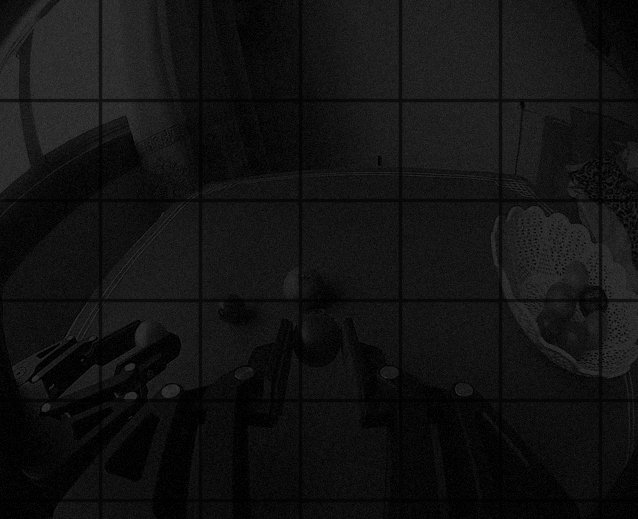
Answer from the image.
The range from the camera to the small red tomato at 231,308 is 0.219 m.
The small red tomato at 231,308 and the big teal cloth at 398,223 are 0.231 m apart.
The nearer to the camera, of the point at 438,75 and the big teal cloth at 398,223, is the big teal cloth at 398,223.
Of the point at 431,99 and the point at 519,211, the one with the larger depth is the point at 431,99.
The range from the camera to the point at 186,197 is 0.491 m.
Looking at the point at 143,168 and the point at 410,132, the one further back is the point at 410,132.
